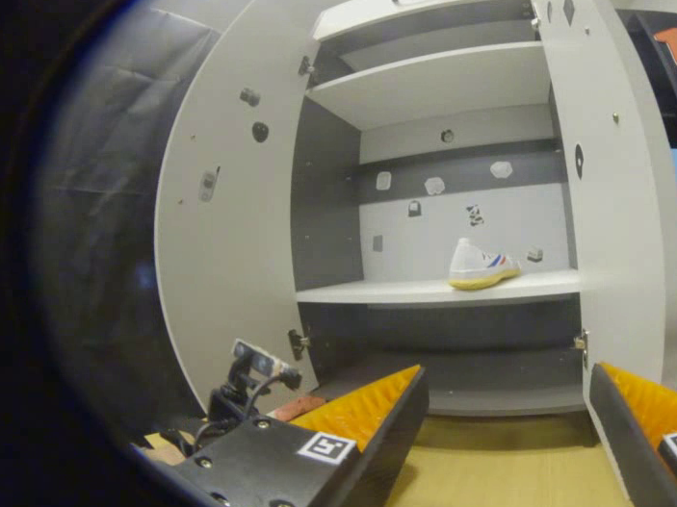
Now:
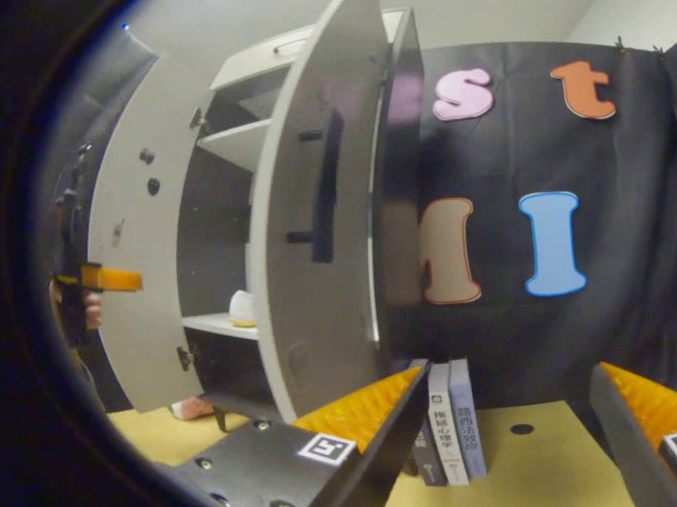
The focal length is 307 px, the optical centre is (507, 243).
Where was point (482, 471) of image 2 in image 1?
hidden
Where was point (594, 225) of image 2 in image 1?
out of view
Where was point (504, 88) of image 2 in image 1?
hidden
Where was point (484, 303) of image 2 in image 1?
hidden
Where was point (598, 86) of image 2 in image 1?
out of view
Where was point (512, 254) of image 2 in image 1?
hidden
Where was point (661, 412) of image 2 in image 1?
on the gripper
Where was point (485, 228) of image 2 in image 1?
hidden
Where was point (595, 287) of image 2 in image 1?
out of view
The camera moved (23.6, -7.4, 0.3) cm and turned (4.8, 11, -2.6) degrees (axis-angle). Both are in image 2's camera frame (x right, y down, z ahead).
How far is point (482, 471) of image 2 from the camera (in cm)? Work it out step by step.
Same point in image 1: hidden, so can't triangulate
Depth by eye ≈ 42.2 cm
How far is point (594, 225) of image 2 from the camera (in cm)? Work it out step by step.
Same point in image 1: out of view, so can't triangulate
Depth by eye ≈ 83.1 cm
